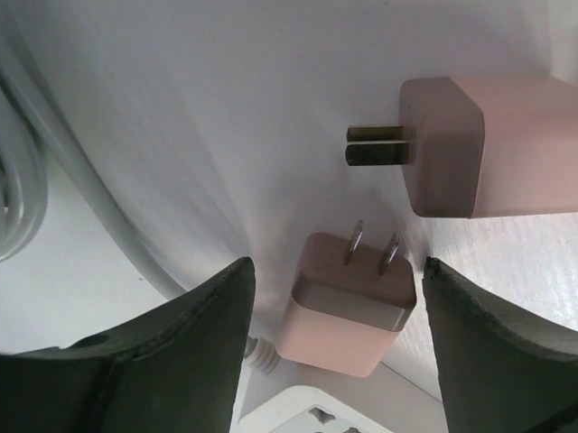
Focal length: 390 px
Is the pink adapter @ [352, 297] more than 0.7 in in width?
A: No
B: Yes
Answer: B
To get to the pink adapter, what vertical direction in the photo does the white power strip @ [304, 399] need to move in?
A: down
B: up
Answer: B
